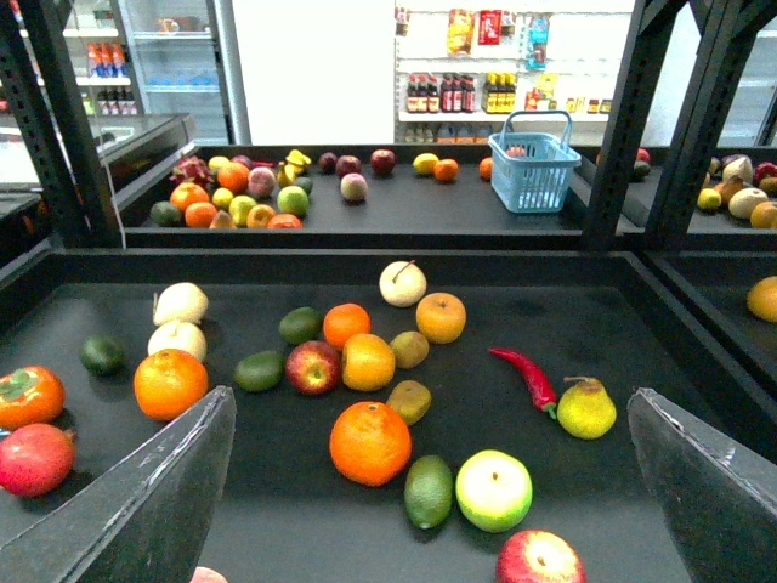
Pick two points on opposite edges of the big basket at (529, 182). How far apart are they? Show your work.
Actual span ≈ 25.4 cm
Opposite edges: (493, 161), (579, 161)
Span in the image = 579 - 493 = 86 px
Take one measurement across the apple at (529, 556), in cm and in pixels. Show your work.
Actual span ≈ 7.8 cm
Opposite edges: (498, 556), (578, 556)
Span in the image = 578 - 498 = 80 px
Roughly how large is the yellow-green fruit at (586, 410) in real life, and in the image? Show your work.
Actual span ≈ 8.2 cm
Opposite edges: (586, 378), (586, 439)
Span in the image = 439 - 378 = 61 px
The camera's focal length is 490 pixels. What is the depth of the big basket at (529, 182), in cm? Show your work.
Distance = focal length · actual span / span in the image = 490 · 25.4 / 86 = 144.7 cm
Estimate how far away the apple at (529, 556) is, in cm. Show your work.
Distance = focal length · actual span / span in the image = 490 · 7.8 / 80 = 47.8 cm
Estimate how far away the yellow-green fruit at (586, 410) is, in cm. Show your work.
Distance = focal length · actual span / span in the image = 490 · 8.2 / 61 = 65.9 cm
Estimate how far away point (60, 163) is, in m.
0.903
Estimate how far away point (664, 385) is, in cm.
75.2
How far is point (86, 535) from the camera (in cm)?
6.1
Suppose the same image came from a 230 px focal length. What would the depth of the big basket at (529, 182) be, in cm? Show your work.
Distance = focal length · actual span / span in the image = 230 · 25.4 / 86 = 67.9 cm
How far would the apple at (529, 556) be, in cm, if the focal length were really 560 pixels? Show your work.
Distance = focal length · actual span / span in the image = 560 · 7.8 / 80 = 54.6 cm
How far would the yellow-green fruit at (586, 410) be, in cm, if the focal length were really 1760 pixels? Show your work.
Distance = focal length · actual span / span in the image = 1760 · 8.2 / 61 = 236.6 cm
